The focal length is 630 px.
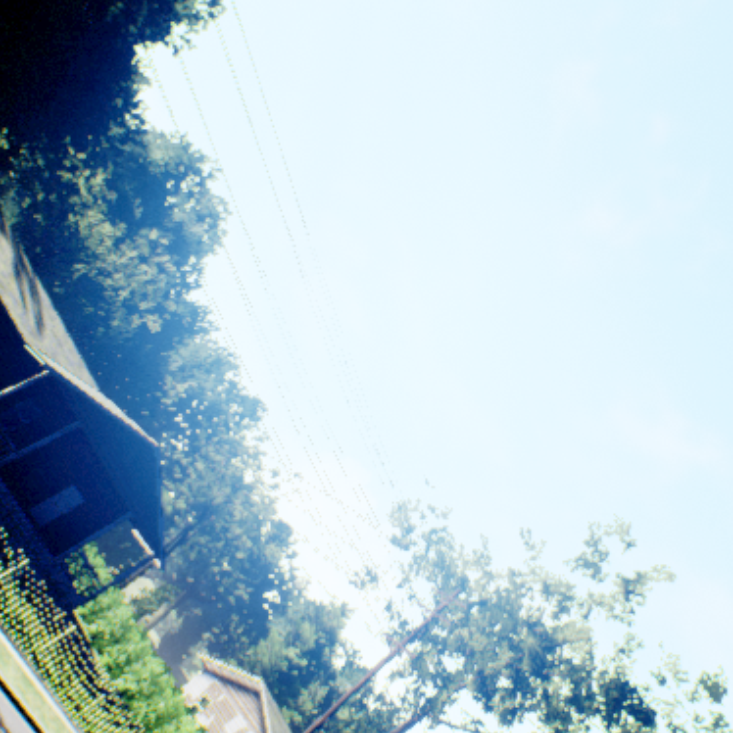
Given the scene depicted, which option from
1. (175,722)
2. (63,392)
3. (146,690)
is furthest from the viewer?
(146,690)

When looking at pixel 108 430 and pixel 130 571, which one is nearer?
pixel 108 430

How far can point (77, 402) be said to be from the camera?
27.6m

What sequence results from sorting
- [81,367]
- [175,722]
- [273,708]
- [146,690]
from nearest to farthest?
[175,722] < [146,690] < [81,367] < [273,708]

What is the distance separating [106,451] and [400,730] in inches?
720

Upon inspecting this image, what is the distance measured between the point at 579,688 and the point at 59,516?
86.4ft

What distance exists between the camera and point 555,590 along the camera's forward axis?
94.2ft

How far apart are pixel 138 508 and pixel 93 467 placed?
5098 millimetres

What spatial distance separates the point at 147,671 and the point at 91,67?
46675 mm

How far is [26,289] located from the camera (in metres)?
32.2

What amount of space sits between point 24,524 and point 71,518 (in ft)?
19.9

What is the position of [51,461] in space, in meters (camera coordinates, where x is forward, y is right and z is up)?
(32.32, -15.13, -4.49)

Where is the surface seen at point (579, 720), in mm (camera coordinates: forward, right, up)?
(31390, 10776, -17531)

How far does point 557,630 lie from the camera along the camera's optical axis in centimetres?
2521

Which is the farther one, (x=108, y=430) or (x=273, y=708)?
(x=273, y=708)

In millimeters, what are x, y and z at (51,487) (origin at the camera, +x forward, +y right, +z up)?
(32562, -15208, -5765)

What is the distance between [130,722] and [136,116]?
56.5 metres

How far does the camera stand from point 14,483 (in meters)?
31.6

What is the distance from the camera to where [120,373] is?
7265 cm

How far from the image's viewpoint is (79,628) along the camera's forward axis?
1373 inches

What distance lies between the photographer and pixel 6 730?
41.9ft

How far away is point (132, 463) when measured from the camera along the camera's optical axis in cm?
2939

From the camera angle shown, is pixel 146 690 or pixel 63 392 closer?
pixel 63 392
